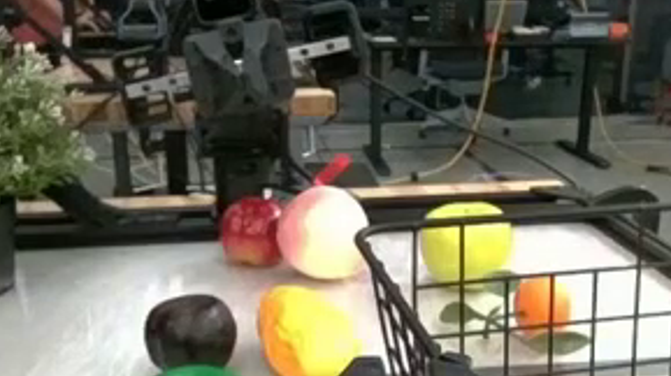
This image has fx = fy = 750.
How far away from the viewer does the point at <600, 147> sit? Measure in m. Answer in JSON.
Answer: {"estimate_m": 4.104}
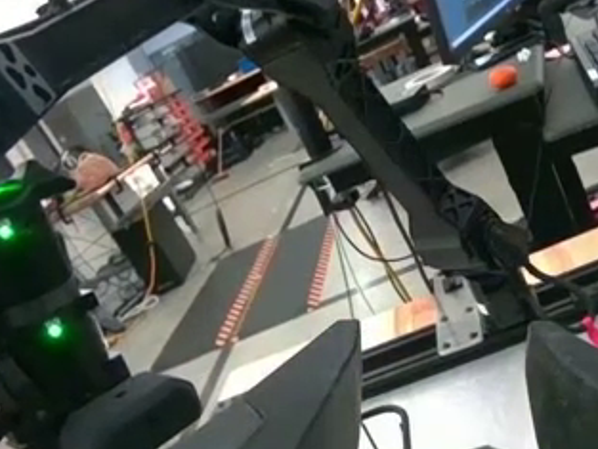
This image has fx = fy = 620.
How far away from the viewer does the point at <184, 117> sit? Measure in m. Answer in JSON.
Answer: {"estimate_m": 5.116}
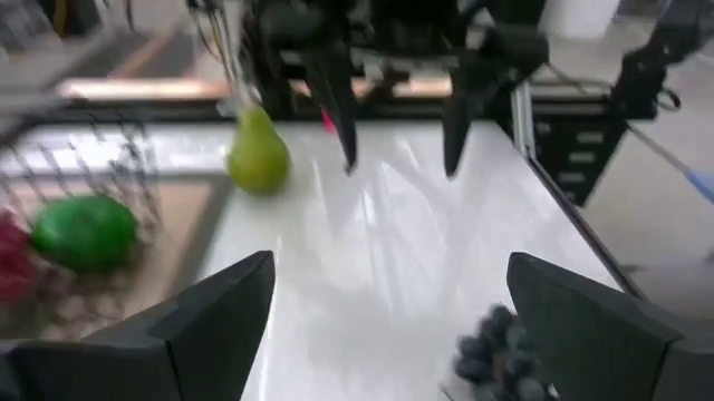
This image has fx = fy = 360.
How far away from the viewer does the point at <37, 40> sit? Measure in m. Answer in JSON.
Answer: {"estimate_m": 3.057}
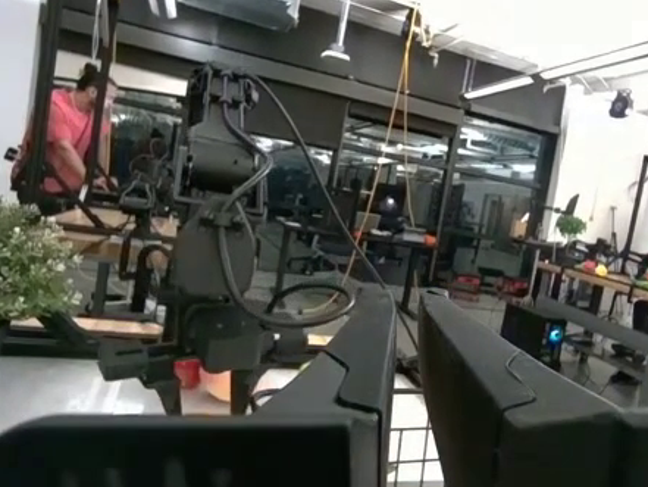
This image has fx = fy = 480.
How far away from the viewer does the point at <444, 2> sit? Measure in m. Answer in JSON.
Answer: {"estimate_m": 3.889}
